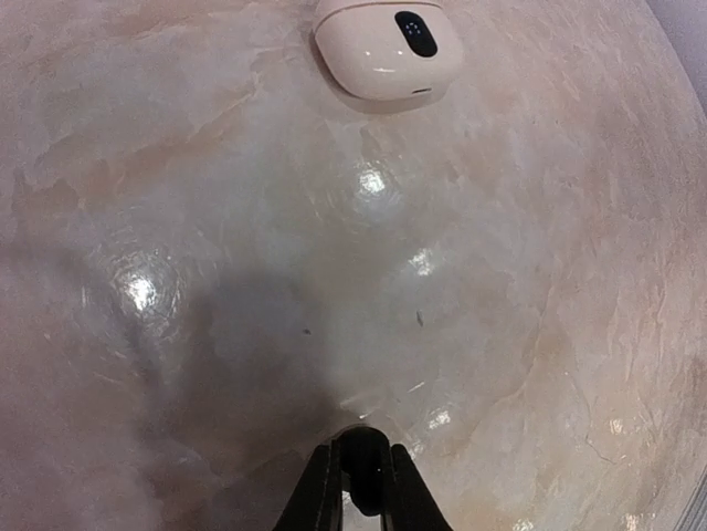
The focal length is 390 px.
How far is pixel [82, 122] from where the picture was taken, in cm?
9.0

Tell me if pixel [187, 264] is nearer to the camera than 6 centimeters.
No.

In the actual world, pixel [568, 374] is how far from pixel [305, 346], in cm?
11.8

